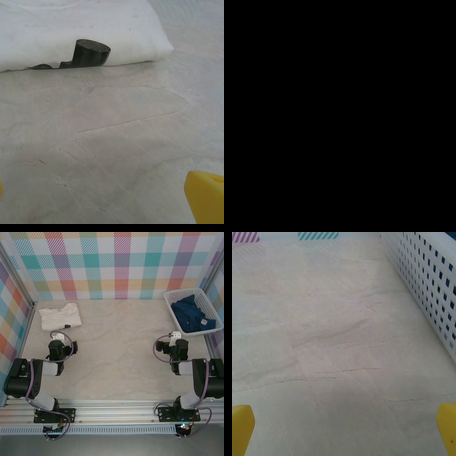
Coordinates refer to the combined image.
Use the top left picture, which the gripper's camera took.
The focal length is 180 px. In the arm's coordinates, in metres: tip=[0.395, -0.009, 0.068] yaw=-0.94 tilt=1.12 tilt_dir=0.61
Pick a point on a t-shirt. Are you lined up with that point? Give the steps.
T-shirt: at (52, 28)
Where the gripper would land if it went straight down: (88, 203)
Error right in the picture ≈ -0.040 m
Error up in the picture ≈ 0.153 m
Picture right, in the arm's axes = (cos(yaw), sin(yaw)) = (cos(-0.94), sin(-0.94)) = (0.590, -0.808)
Picture up, in the arm's axes = (-sin(yaw), cos(yaw)) = (0.808, 0.590)
Move = error right × picture right + error up × picture up = -0.040 × (0.590, -0.808) + 0.153 × (0.808, 0.590) = (0.100, 0.123) m
New position = tip + move = (0.395, -0.009) + (0.100, 0.123) = (0.495, 0.114) m
Distance to move = √(0.100² + 0.123²) = 0.159 m
Lined up (within 0.02 m)? 0.159 ≥ 0.02, so no
